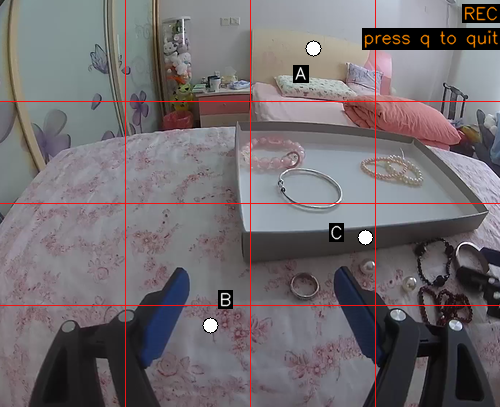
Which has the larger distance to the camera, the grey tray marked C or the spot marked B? the grey tray marked C
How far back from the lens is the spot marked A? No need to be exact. around 1671mm
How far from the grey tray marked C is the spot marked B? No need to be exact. around 133mm
